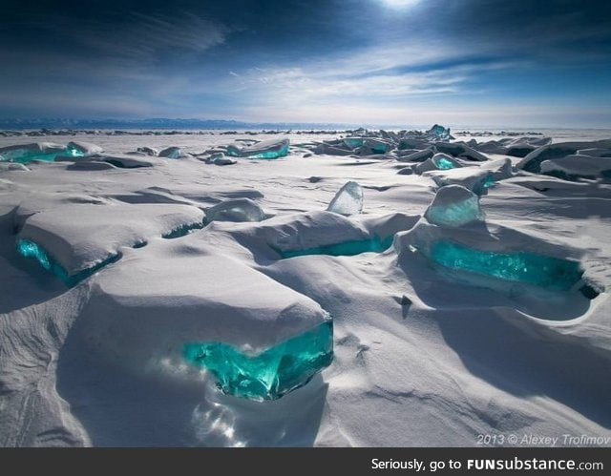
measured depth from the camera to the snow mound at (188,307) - 162.9 cm
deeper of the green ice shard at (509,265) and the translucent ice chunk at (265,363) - the green ice shard
